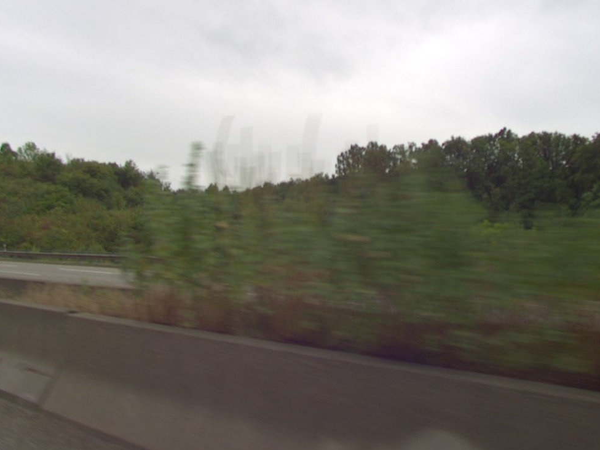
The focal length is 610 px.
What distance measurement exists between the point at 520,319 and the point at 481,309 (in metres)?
0.16

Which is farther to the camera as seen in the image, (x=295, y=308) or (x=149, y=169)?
(x=295, y=308)

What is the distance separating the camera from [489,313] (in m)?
2.72

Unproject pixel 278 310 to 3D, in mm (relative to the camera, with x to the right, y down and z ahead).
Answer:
(-496, 1866, 13749)

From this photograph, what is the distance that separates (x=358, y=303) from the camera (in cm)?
1601

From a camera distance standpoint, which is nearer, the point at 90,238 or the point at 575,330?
the point at 575,330

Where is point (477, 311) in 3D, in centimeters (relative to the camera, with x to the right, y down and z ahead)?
(78, 37, 272)

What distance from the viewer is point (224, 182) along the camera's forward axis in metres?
4.31

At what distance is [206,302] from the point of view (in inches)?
617

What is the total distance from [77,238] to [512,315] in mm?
75002

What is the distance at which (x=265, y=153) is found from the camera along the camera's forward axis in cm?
421

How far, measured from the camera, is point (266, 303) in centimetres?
1558

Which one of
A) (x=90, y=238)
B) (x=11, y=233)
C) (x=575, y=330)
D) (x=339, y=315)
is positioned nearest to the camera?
(x=575, y=330)

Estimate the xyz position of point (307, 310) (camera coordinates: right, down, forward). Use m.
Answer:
(0.15, 1.88, 13.88)

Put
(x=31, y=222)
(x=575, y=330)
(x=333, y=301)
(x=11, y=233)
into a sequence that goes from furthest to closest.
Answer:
(x=31, y=222), (x=11, y=233), (x=333, y=301), (x=575, y=330)

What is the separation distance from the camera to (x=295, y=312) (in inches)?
527

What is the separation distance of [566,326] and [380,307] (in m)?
12.8

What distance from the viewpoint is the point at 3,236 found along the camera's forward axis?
62.6 meters

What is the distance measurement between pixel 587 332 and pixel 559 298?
0.21m

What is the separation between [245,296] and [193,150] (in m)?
13.5

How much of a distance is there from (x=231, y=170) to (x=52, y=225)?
2836 inches

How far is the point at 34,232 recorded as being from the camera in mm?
66367

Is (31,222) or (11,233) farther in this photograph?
(31,222)
